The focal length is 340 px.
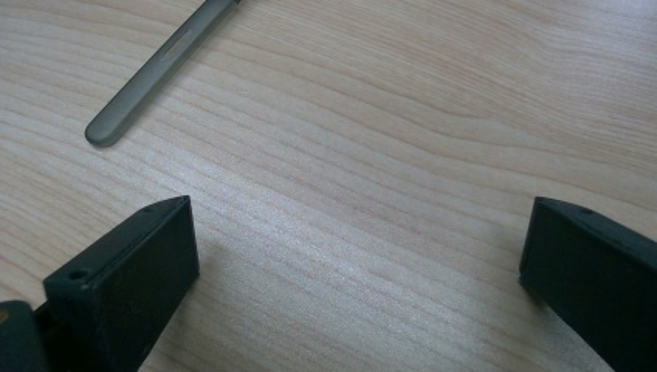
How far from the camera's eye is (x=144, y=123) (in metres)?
0.123

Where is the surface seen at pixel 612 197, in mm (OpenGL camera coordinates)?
(96, -4, -112)

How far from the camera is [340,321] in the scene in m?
0.096

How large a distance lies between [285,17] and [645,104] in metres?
0.146

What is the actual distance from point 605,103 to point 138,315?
16.5cm

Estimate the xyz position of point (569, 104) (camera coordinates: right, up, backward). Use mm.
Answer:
(92, 31, -127)

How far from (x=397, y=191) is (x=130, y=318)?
0.267ft

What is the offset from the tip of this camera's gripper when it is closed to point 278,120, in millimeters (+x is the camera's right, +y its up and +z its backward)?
(-27, 33, -11)

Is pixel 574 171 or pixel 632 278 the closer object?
pixel 632 278

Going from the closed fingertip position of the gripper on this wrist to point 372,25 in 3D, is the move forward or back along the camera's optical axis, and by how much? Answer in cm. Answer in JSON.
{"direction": "forward", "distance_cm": 3.1}

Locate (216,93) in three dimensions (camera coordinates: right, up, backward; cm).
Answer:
(-4.3, 3.6, -12.9)

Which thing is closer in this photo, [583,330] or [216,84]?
[583,330]

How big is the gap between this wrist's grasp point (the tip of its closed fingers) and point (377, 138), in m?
0.028

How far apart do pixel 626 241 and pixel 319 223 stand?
0.243ft

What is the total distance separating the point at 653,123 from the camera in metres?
0.123

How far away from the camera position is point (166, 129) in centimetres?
12.2

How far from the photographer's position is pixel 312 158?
11.7cm

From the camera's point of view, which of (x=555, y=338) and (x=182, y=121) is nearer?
(x=555, y=338)

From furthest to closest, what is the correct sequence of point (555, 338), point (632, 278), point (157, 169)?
point (157, 169), point (555, 338), point (632, 278)

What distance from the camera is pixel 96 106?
0.127 meters

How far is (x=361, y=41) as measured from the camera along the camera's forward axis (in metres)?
0.139

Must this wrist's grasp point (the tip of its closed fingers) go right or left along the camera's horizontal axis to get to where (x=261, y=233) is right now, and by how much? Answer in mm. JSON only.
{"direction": "left", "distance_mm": 30}

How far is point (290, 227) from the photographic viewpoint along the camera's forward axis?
4.23 inches

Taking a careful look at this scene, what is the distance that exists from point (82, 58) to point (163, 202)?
0.101 meters

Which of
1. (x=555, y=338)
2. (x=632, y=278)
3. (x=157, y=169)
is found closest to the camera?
(x=632, y=278)

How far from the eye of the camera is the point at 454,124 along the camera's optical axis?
0.123 m

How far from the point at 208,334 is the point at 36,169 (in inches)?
3.37
